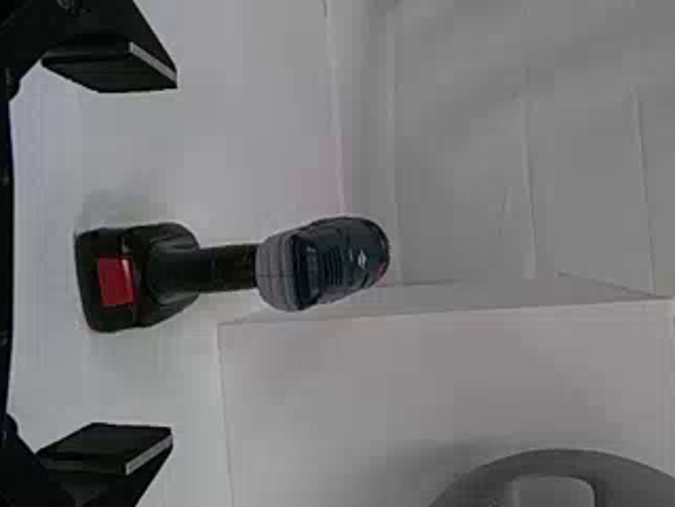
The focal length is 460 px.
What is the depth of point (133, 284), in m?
0.269
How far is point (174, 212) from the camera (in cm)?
37.6
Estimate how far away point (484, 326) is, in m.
0.397
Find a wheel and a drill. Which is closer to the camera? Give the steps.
Wheel: at (648, 484), depth ≈ 30.7 cm
Drill: at (228, 267), depth ≈ 26.9 cm
Depths: 26.9 < 30.7
Closer to the camera: drill
